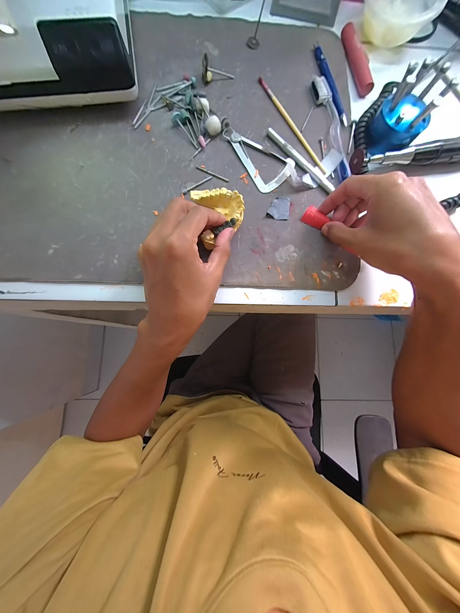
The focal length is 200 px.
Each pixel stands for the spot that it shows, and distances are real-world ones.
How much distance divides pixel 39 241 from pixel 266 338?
40.3 cm

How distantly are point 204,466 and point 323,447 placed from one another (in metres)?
0.948

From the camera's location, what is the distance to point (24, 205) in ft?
0.761

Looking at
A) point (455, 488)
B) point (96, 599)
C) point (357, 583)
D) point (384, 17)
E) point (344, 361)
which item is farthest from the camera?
point (344, 361)

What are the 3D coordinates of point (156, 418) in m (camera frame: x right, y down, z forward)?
(-0.161, 0.245, 0.440)

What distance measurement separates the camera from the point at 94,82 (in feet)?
0.727

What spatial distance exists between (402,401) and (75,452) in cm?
40.2

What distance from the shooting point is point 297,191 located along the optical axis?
0.843ft

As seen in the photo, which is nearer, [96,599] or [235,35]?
[96,599]

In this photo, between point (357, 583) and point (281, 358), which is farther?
point (281, 358)

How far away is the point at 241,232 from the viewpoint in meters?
0.243

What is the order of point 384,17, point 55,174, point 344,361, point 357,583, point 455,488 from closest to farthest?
point 357,583, point 455,488, point 55,174, point 384,17, point 344,361

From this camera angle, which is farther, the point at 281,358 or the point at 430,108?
the point at 281,358

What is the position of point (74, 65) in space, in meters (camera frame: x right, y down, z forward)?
(-0.161, -0.251, 0.209)

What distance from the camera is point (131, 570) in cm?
13.8

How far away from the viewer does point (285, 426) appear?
39.5cm

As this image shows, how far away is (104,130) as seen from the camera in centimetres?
25.5

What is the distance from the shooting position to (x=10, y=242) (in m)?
0.226

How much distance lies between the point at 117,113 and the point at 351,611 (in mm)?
533

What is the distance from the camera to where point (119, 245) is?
0.233 meters

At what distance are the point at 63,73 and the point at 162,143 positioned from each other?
108 mm

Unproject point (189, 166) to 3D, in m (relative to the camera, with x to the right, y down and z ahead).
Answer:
(-0.051, -0.175, 0.252)

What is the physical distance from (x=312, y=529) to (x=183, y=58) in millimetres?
570
